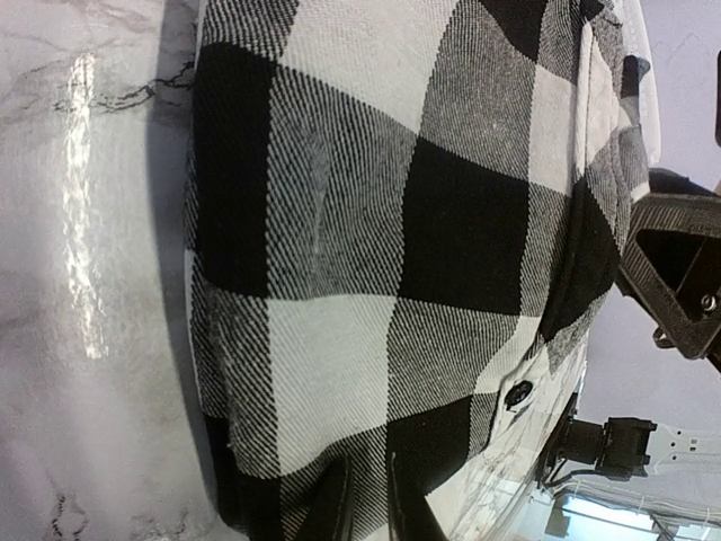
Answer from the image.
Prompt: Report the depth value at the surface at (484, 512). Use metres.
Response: 0.256 m or so.

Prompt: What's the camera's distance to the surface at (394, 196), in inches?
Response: It's roughly 3.2 in from the lens.

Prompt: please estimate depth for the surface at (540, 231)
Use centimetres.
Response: It's 10.7 cm away.

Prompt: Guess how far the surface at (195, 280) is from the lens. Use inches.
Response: That's 2.7 in.

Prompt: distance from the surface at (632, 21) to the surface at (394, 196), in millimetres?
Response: I get 445 mm.

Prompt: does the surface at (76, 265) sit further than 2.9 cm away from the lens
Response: Yes.

